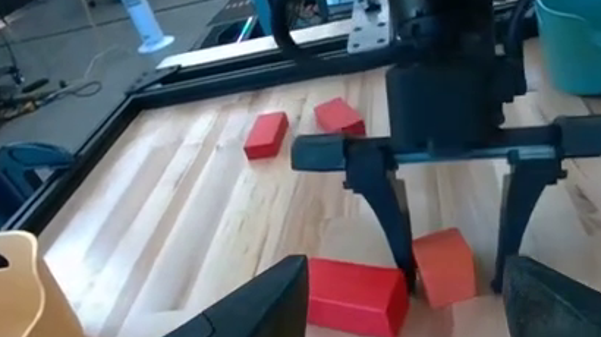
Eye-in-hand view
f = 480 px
If we only count the gripper's forward direction, how far is the small red block at pixel (x=337, y=116) from the fingertips?
A) 23.3 cm
B) 35.5 cm
C) 15.3 cm
B) 35.5 cm
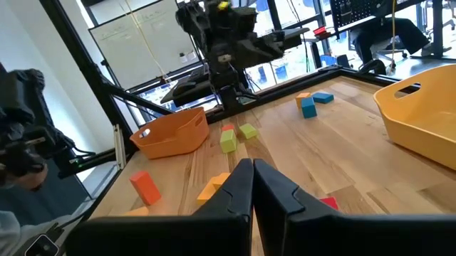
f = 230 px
If we only count the gripper's forward direction, how far is the orange block at pixel (x=141, y=180) from the fingertips?
A) 15.3 cm
B) 8.5 cm
C) 49.5 cm
D) 27.5 cm
D) 27.5 cm
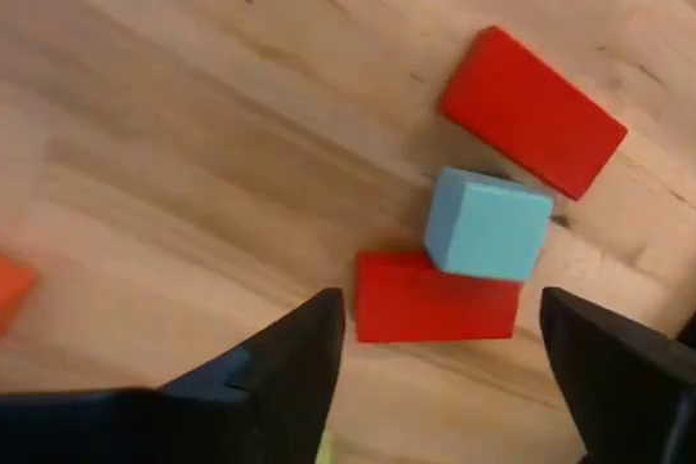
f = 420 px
If we only count the gripper's forward direction, how far is the orange block at pixel (x=10, y=279) from the fingertips?
A) 2.5 cm
B) 4.3 cm
A) 2.5 cm
